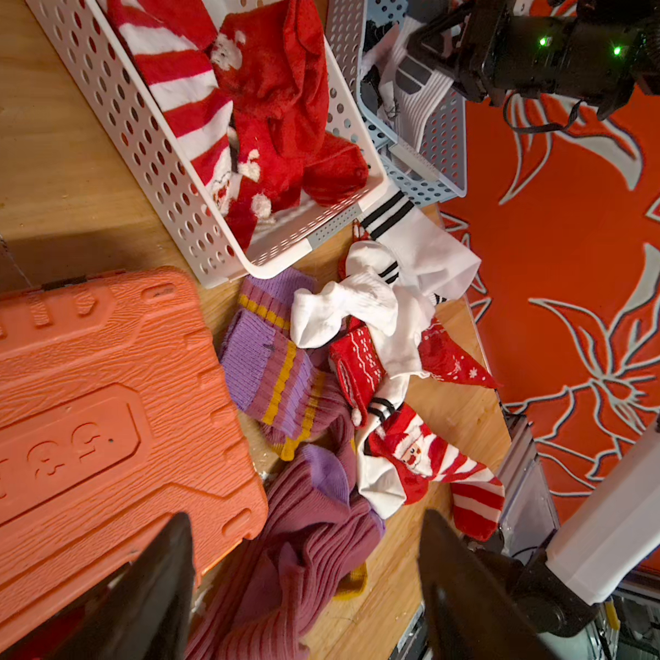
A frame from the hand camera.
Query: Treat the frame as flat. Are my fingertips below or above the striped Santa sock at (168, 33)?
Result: Below.
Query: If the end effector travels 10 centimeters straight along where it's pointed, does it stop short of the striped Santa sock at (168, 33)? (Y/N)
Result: Y.
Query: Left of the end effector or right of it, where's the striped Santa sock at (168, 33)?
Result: Left.
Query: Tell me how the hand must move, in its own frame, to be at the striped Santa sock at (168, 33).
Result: Left 9.2 centimeters, up 13.7 centimeters and forward 24.3 centimeters.
